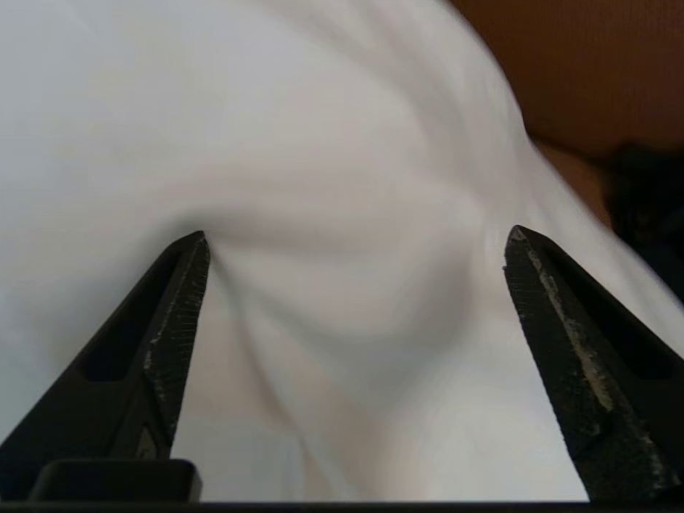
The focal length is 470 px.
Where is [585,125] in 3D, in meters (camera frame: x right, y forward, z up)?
(0.275, 0.537, 0.148)

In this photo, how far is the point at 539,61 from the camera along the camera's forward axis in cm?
47.3

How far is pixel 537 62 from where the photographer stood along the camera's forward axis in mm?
474

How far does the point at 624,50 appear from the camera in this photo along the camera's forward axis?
17.37 inches

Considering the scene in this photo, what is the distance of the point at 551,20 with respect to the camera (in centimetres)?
43.1

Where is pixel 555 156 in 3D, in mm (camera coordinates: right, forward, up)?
(261, 582, 123)

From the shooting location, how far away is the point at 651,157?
0.542m

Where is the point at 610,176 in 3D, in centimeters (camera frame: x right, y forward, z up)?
(33.0, 58.6, 9.8)

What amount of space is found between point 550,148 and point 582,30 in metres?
0.171

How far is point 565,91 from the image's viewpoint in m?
0.499

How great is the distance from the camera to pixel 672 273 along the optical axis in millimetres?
511

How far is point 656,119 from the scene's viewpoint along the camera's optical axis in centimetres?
50.1

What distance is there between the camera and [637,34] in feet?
1.392
